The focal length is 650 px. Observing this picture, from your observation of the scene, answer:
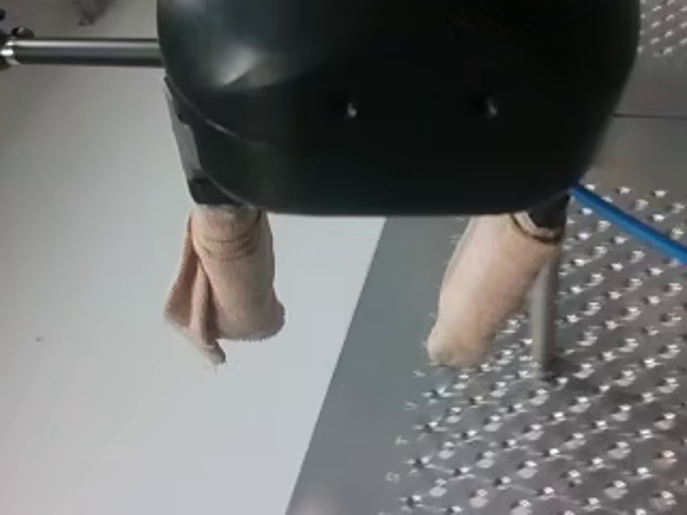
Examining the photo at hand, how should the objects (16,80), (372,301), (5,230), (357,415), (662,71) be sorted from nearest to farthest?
(357,415), (372,301), (662,71), (5,230), (16,80)

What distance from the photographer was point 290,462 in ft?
3.424

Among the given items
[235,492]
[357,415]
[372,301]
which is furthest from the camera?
[235,492]

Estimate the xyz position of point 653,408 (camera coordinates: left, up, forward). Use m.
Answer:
(-0.155, -0.076, 0.329)

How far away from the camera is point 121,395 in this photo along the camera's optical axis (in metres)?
1.216

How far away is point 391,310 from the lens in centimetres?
39.6

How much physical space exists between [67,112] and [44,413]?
37.30 inches

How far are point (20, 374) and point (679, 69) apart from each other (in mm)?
1269

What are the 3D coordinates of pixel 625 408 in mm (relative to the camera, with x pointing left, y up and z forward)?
(-142, -76, 332)

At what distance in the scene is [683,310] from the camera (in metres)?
0.359

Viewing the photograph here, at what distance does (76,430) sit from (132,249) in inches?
16.72

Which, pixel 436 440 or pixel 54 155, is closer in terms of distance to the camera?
pixel 436 440

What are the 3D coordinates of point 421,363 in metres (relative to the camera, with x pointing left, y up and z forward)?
(-0.044, -0.060, 0.370)

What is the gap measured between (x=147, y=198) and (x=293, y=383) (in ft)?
2.213

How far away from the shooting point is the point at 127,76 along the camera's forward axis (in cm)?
187.5

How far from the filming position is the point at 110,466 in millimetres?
1131

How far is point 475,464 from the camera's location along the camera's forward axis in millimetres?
329

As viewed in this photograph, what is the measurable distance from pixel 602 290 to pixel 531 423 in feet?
0.303

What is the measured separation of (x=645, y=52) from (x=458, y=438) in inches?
12.90

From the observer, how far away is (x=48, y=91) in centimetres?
191.5

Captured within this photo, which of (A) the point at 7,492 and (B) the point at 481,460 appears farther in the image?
(A) the point at 7,492

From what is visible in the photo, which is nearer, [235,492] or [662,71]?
[662,71]

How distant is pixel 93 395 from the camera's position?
1231 millimetres
